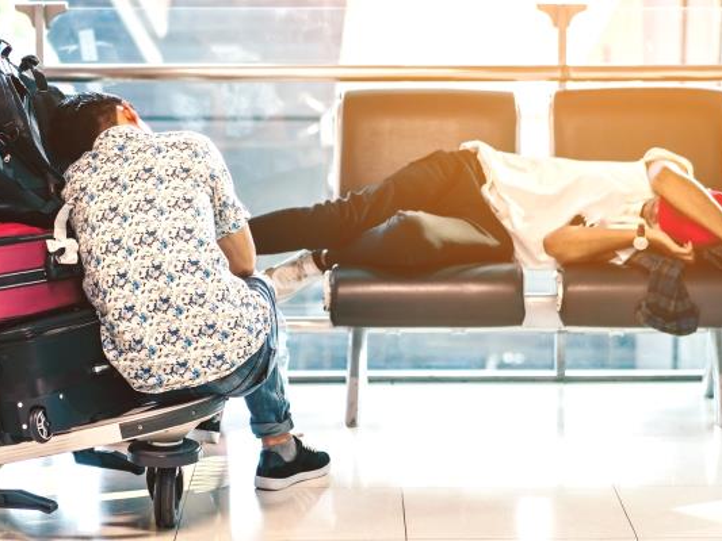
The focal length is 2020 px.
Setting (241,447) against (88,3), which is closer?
(241,447)

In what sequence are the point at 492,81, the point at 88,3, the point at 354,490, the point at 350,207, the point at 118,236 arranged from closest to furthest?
the point at 118,236 < the point at 354,490 < the point at 350,207 < the point at 492,81 < the point at 88,3

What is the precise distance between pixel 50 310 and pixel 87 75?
2.52m

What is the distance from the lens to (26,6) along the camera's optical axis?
6419 millimetres

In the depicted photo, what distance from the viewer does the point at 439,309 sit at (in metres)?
4.93

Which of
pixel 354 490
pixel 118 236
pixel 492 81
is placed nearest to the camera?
pixel 118 236

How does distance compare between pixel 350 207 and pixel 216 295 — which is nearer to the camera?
pixel 216 295

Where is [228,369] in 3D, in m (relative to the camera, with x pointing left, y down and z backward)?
(0.26, 0.19, -3.90)

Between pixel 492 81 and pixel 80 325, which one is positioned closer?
pixel 80 325

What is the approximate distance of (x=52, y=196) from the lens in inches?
152

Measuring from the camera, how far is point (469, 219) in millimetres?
5700

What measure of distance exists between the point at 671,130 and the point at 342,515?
226 cm

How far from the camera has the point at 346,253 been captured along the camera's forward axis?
5220 mm

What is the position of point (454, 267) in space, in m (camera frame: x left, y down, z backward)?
(-0.23, -0.01, -5.08)

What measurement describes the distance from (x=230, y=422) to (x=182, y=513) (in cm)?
132

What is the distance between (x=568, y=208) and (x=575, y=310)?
2.45 feet

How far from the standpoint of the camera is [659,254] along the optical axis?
5.12m

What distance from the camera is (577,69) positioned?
20.8 ft

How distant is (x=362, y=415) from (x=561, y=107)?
117 cm

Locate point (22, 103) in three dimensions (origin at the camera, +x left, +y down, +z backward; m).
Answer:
(0.65, -0.32, -3.89)

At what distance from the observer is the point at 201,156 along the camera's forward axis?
12.7ft

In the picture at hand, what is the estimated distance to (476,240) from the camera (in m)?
5.26

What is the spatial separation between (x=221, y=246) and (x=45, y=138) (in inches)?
16.7
